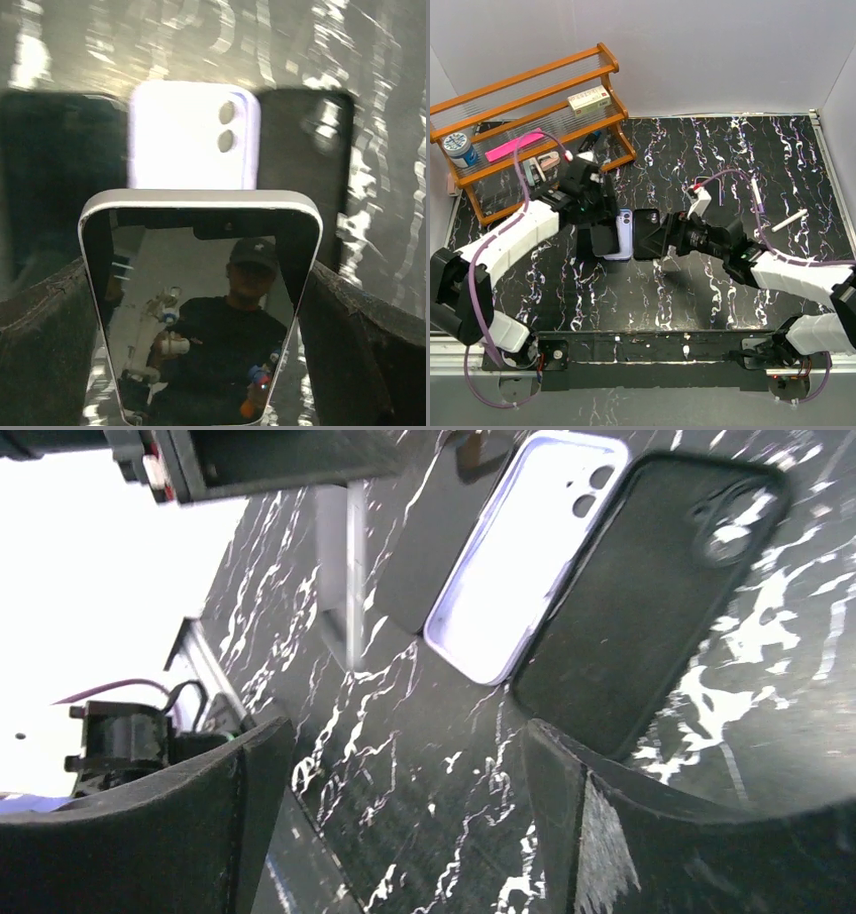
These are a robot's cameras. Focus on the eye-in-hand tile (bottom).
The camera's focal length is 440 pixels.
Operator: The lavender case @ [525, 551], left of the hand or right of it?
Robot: right
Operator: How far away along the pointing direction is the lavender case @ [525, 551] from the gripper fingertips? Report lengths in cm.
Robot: 14.6
